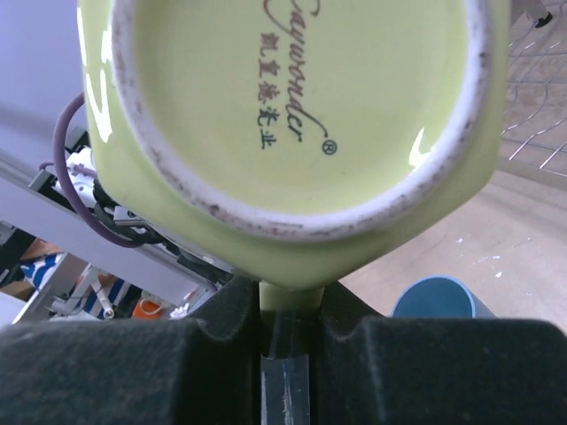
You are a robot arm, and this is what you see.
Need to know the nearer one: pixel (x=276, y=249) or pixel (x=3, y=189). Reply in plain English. Going with pixel (x=276, y=249).
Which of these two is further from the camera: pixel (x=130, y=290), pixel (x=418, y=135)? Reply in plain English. Pixel (x=130, y=290) is deeper.
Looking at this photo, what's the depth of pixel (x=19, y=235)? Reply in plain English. 107.4 cm or so.
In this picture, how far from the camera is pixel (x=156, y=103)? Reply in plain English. Roughly 6.8 cm.
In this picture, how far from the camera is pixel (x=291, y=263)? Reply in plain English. About 7.4 cm.
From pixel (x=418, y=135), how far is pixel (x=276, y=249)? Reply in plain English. Somewhere around 3.9 cm.
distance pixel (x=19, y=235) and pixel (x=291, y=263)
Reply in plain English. About 130.9 cm apart.
